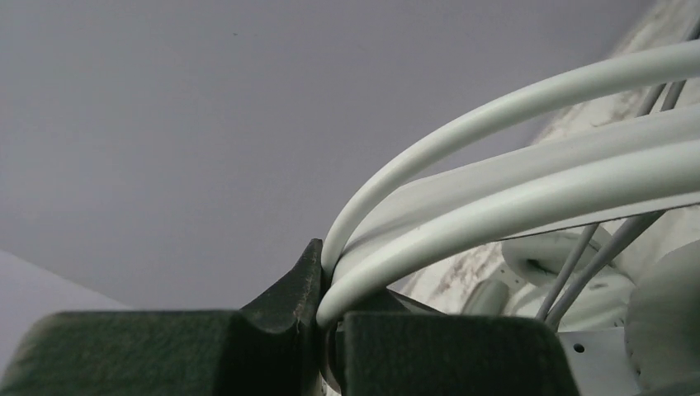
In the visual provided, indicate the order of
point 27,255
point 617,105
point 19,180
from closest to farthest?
point 617,105 < point 19,180 < point 27,255

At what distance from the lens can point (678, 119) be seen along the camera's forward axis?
0.232 ft

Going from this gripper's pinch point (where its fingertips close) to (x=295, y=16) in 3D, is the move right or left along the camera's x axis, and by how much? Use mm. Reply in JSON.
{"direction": "left", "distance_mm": 81}

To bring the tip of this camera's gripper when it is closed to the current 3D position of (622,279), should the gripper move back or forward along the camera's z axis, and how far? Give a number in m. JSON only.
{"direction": "forward", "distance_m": 0.142}

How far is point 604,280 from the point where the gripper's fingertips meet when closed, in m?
0.266

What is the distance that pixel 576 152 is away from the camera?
0.080 meters

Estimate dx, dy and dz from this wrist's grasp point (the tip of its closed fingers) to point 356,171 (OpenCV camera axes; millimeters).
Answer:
(12, -74, 489)

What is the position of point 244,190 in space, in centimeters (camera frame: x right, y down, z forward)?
(-19.6, -2.1, 64.6)

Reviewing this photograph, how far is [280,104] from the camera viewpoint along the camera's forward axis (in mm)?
589

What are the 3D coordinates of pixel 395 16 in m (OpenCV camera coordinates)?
(0.065, -0.285, 0.545)

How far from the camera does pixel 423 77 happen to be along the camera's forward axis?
0.581 m

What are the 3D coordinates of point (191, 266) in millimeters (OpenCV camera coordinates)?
(-321, 129, 706)

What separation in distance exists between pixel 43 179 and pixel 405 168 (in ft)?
2.535

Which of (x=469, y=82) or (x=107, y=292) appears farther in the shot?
(x=107, y=292)

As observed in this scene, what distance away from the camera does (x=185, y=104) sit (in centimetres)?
58.3

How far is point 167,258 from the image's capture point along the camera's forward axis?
696 millimetres

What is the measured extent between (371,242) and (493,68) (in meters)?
0.569

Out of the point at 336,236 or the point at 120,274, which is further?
the point at 120,274

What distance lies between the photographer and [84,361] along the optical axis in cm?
3.0

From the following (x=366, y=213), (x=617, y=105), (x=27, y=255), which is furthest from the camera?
(x=27, y=255)

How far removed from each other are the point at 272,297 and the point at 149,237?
0.699 meters

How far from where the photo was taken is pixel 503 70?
0.579 meters

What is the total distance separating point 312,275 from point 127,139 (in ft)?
2.098

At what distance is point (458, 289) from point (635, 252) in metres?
0.256

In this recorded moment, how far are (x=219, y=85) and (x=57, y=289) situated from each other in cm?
52.3

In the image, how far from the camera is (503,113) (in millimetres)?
90
